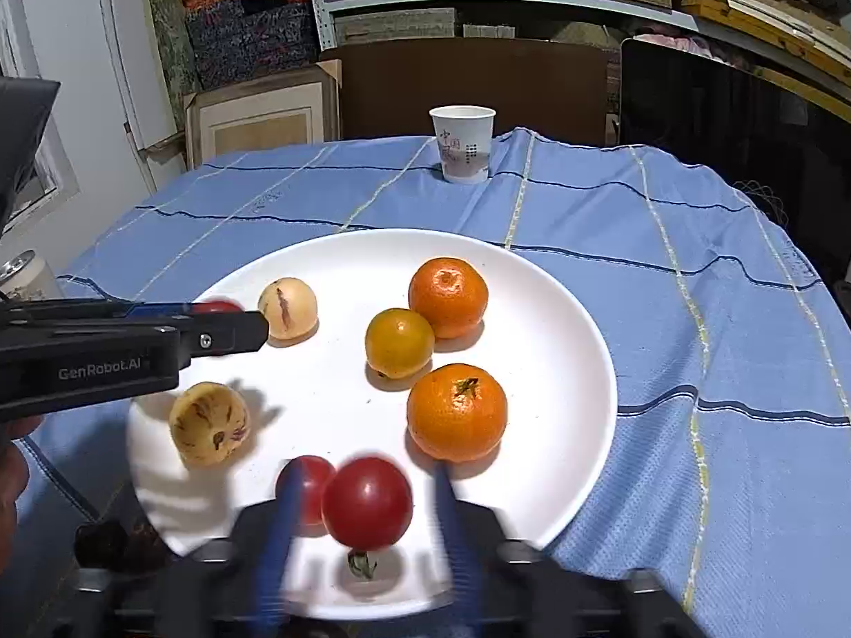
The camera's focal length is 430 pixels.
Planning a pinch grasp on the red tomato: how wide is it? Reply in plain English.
It measures about 25 millimetres.
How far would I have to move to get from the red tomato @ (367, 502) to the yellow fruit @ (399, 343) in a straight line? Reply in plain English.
It comes to 120 millimetres.
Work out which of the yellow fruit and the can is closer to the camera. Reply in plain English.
The yellow fruit is closer.
